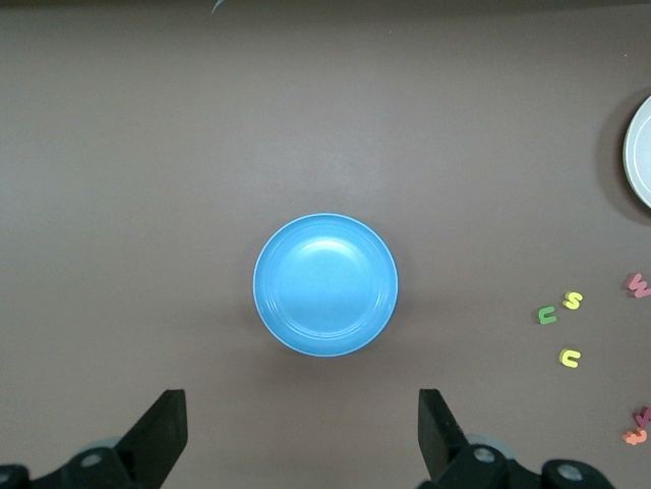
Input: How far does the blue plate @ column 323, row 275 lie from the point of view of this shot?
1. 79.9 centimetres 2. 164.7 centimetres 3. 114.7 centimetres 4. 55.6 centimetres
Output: 4.
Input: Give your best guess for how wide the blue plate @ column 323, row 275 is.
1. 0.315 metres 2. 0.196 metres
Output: 2.
